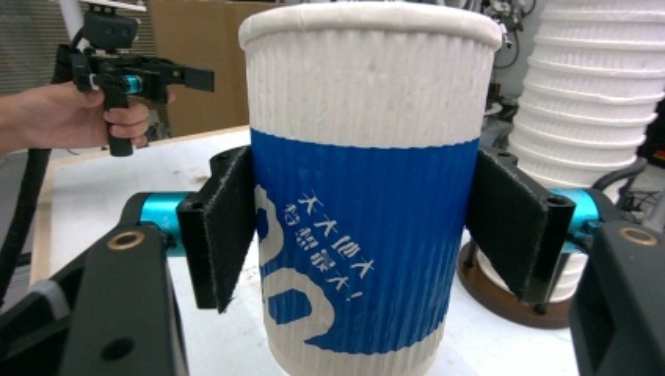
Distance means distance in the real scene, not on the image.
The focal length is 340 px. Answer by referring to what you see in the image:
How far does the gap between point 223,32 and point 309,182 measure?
1.96 meters

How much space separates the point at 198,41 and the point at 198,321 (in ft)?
5.90

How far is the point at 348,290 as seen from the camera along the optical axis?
8.1cm

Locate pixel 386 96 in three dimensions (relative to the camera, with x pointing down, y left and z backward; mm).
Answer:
(-18, -10, -66)

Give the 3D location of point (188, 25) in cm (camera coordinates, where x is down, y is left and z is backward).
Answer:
(-80.4, 71.5, -168.5)

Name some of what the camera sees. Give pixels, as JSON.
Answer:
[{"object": "blue band", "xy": [364, 195]}]

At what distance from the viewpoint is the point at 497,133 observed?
276.8 centimetres

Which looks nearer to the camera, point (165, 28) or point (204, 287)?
point (204, 287)

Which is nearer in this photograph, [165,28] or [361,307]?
[361,307]

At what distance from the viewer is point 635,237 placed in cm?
6.5

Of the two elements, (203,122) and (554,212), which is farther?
(203,122)

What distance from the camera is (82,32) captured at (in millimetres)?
332

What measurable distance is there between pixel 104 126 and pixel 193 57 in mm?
1575

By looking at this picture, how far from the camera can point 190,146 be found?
0.58 m

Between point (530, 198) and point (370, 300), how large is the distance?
0.04 metres

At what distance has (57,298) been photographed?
0.215 ft

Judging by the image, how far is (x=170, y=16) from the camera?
1635mm

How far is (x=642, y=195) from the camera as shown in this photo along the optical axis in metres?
1.74
